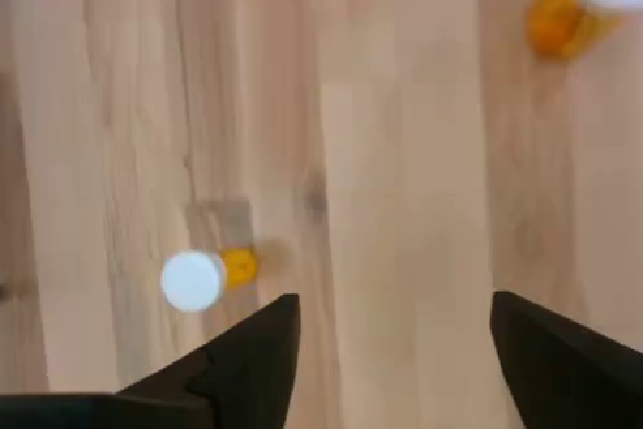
[request] Looking at a see-through print of this image from the printed side, is the white cap at (193, 274) to the left or right of the bottle at (568, 24)?
[reply] left
[request] In the camera's view, which way would the bottle at (568, 24) need to slide to line up with the white cap at (193, 274): left or right?
[reply] left
